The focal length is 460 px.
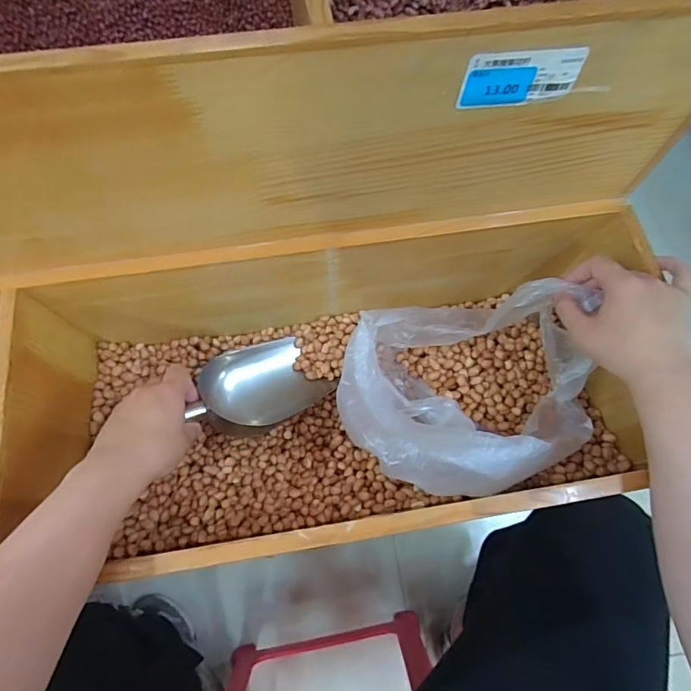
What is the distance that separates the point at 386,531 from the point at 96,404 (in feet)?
1.200

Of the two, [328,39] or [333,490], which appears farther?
[333,490]

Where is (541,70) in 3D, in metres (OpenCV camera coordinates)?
(0.129, -0.181, 0.301)

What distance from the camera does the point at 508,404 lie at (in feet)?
1.672

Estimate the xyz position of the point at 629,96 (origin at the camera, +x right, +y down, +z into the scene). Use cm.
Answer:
(21.1, -18.5, 34.1)

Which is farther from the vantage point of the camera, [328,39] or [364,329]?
[364,329]

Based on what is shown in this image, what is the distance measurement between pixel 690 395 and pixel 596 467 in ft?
0.565

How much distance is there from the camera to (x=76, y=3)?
1.406 ft

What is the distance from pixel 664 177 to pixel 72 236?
1589 mm

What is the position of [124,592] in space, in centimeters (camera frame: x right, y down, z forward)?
(-43.7, 48.8, 90.8)

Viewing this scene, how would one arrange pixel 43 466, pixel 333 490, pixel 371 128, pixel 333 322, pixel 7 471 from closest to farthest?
pixel 371 128 < pixel 7 471 < pixel 43 466 < pixel 333 490 < pixel 333 322

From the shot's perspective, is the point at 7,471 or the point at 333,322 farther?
the point at 333,322

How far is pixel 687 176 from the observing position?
4.355 feet

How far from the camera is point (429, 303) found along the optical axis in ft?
1.982

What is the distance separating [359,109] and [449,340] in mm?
279

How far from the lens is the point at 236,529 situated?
18.18 inches

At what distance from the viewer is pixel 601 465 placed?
0.496 meters

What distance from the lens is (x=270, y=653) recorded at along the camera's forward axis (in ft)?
2.635

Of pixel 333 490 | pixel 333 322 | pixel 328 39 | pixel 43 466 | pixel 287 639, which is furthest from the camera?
pixel 287 639

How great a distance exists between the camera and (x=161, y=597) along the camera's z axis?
2.986 feet

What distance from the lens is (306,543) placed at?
1.113 ft

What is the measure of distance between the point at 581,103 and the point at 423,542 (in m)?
0.850

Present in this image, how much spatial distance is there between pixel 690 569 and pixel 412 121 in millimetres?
363
